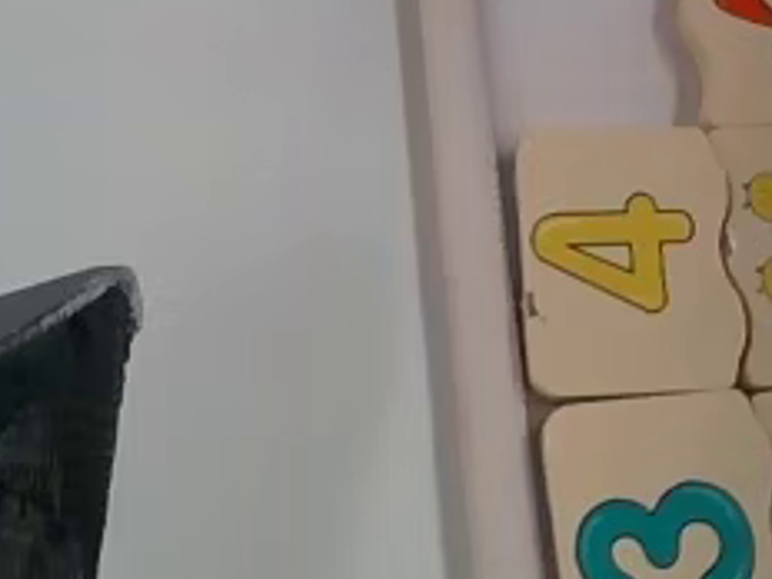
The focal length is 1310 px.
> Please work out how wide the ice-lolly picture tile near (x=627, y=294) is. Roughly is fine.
around 0.03 m
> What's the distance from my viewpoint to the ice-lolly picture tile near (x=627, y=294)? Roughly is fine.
around 0.17 m
